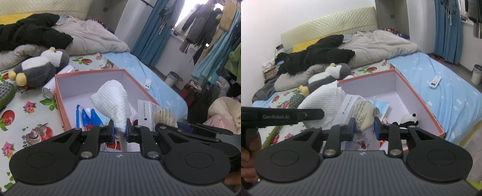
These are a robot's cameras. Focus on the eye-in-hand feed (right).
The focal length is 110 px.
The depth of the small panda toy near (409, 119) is 31.5 centimetres.
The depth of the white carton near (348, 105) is 17.3 centimetres.
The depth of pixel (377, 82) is 48.6 centimetres.
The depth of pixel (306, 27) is 154.6 centimetres.
